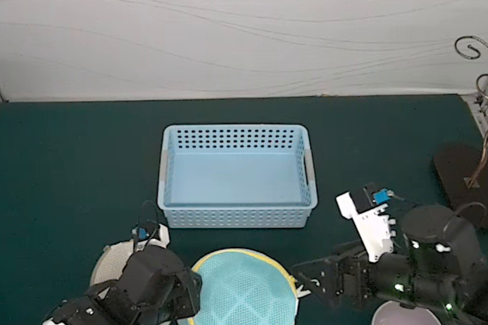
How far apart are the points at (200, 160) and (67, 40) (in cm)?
39.2
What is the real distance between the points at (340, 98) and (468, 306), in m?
0.79
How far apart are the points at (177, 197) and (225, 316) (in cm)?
32.9
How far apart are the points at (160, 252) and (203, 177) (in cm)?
43.5
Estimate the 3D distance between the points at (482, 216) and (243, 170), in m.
0.48
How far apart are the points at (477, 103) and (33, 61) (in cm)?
106.1
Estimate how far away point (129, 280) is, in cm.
62.6
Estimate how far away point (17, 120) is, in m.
1.22
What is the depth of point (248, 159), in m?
1.11
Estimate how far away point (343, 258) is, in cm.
62.5
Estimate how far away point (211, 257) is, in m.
0.85
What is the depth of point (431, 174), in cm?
110.1
